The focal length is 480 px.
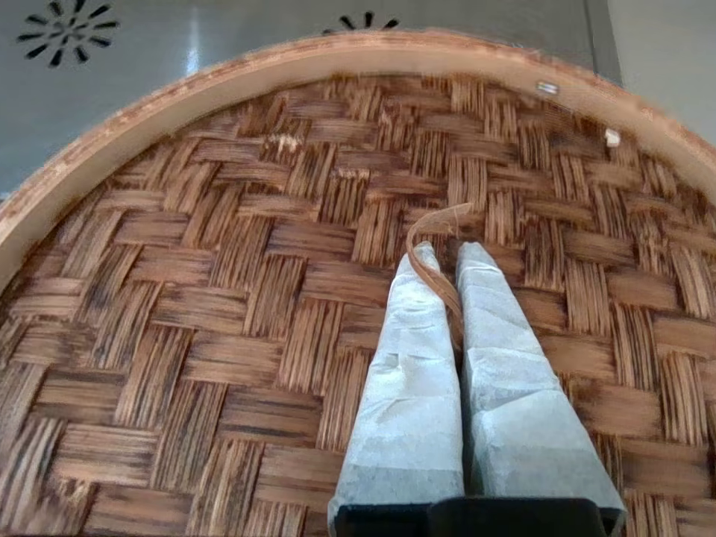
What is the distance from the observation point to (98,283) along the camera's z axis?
166 millimetres

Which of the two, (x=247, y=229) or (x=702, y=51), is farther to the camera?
(x=702, y=51)

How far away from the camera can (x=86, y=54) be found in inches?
17.75

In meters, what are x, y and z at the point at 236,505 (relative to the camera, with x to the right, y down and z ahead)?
(-0.032, 0.063, 0.132)

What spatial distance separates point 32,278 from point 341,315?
103 millimetres

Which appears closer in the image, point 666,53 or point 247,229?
point 247,229

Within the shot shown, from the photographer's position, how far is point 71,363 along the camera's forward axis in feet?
0.50

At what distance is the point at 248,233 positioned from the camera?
0.17 m

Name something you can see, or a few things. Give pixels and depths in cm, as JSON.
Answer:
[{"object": "lid", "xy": [222, 297], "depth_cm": 15.9}]

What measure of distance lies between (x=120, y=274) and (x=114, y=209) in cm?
2.7

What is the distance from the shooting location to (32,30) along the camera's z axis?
18.42 inches

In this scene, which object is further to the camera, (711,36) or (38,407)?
(711,36)

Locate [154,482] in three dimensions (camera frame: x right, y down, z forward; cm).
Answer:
(-5.4, 5.8, 13.5)

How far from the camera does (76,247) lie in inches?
6.81

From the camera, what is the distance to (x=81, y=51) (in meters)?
0.45

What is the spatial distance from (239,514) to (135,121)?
14.0cm

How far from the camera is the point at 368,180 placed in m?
0.18
